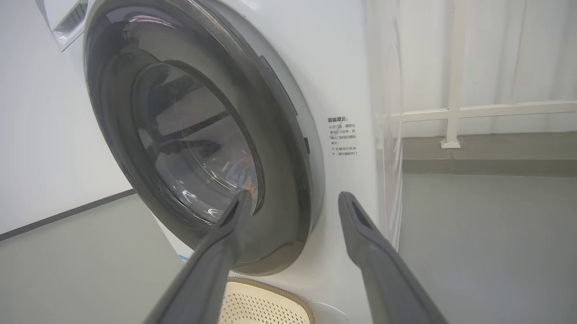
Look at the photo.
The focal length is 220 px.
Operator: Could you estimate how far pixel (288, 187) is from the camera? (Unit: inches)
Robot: 10.6
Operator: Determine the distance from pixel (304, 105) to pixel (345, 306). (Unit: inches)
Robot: 15.1
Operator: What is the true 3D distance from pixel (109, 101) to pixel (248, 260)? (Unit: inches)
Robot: 15.0
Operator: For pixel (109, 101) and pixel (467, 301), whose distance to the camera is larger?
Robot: pixel (467, 301)
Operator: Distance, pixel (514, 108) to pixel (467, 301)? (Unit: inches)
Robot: 33.2
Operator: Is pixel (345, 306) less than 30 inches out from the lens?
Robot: Yes
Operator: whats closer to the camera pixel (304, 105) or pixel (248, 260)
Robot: pixel (304, 105)
